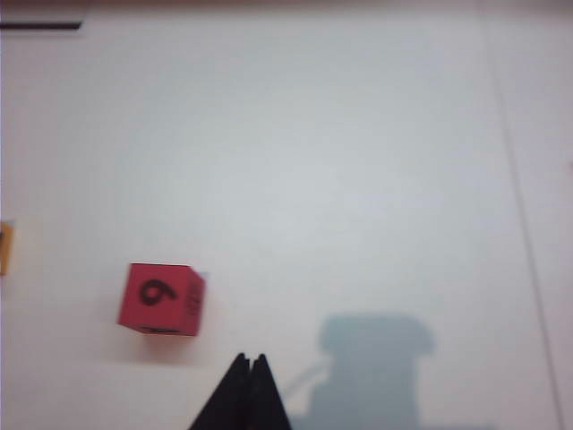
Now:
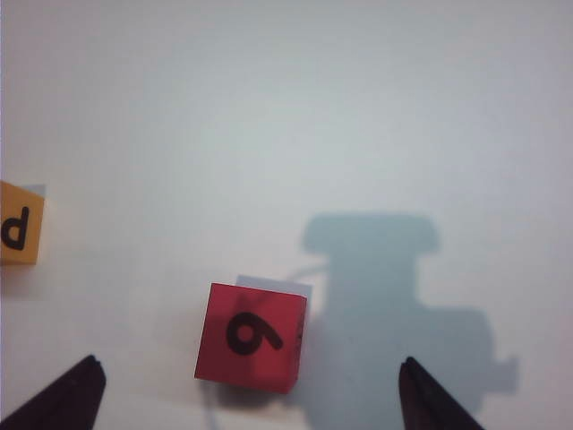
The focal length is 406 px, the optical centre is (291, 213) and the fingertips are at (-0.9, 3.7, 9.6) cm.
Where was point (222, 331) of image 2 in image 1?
[137, 292]
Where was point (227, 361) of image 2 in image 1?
[140, 311]
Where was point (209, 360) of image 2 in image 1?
[128, 312]
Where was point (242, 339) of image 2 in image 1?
[150, 296]
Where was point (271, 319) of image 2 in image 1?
[170, 281]
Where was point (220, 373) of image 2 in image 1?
[135, 318]
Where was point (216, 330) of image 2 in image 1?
[133, 292]
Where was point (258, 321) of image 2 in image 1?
[160, 283]
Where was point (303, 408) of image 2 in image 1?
[204, 352]
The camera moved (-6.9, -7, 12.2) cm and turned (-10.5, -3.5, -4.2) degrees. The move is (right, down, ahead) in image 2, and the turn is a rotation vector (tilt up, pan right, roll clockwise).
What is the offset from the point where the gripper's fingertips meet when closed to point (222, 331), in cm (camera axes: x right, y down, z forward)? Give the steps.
Match in image 1: (137, 292)
Lens distortion: small
With the camera's turn undone = (137, 292) rotated by (10.5, 3.5, 4.2) degrees = (165, 206)
Shift in y = 206 - 331 = -125 px
Pixels from centre = 206 - 213 = -7 px
Depth = (focal length × move down - pixels from centre × move ahead) / shift = (406 × (-7) - (-7) × 12.2) / (-125) = (-2842 - (-85.4)) / (-125) = -2756.6 / (-125) = 22.1 cm
Right of the camera = (x - centre x) × depth / focal length = (222 - 291) × 22.1 / 406 = -3.8 cm
Down from the camera = (y - centre y) × depth / focal length = (331 - 213) × 22.1 / 406 = 6.4 cm
Offset = (right, down, depth) - fingertips = (-3.8, 6.4, 22.1) - (-0.9, 3.7, 9.6) = (-2.9, 2.7, 12.5) cm
Between the fingers? no
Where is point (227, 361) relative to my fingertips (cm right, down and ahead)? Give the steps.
Match in image 1: (140, 311)
Lens distortion: small
With the camera's turn undone = (140, 311) rotated by (10.5, 3.5, 4.2) degrees = (167, 224)
Shift in y = 224 - 361 = -137 px
Pixels from centre = 224 - 213 = 11 px
Depth = (focal length × move down - pixels from centre × move ahead) / shift = (406 × (-7) - 11 × 12.2) / (-137) = (-2842 - 134.2) / (-137) = -2976.2 / (-137) = 21.7 cm
Right of the camera = (x - centre x) × depth / focal length = (227 - 291) × 21.7 / 406 = -3.4 cm
Down from the camera = (y - centre y) × depth / focal length = (361 - 213) × 21.7 / 406 = 7.9 cm
Offset = (right, down, depth) - fingertips = (-3.4, 7.9, 21.7) - (-0.9, 3.7, 9.6) = (-2.5, 4.2, 12.1) cm
Between the fingers? no
